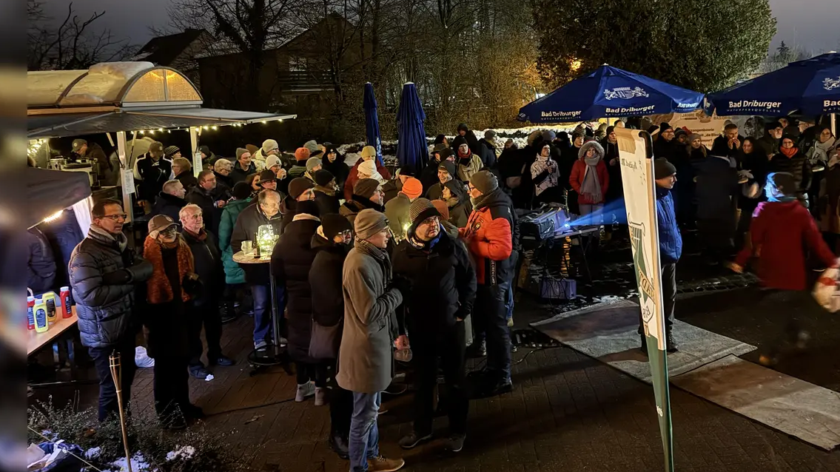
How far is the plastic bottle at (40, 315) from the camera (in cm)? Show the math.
Edge pixels: (38, 298), (40, 332)
Real size ≈ 28.5 cm
Size in pixels = √((40 − 38)² + (332 − 298)²) = 34 px
Focal length ≈ 580 px
Depth = focal length × real size / size in pixels = 580 × 28.5 / 34 = 486.2 cm
